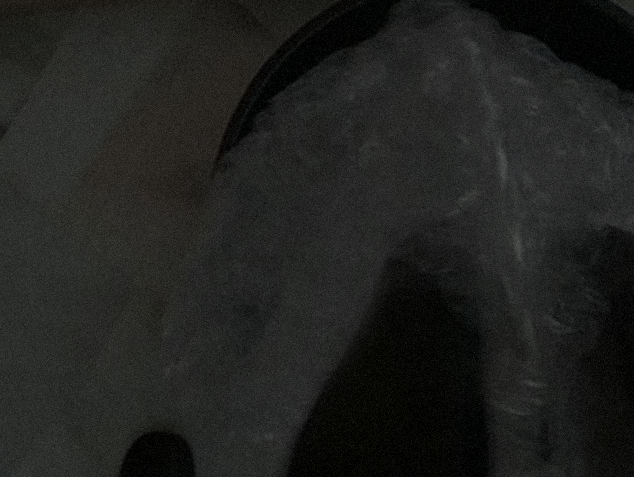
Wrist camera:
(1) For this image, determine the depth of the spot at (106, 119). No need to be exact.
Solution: ~80 cm
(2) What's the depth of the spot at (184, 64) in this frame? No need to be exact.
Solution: ~79 cm
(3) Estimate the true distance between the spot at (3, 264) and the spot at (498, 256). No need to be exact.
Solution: ~78 cm
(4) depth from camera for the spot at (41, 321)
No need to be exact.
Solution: ~77 cm
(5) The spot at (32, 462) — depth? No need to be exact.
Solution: ~74 cm
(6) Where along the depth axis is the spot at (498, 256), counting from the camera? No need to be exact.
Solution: ~9 cm
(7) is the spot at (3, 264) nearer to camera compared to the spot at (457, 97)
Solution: no
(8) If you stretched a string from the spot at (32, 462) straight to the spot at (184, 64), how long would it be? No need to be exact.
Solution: ~41 cm
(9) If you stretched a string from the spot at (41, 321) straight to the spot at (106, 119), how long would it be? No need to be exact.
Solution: ~21 cm
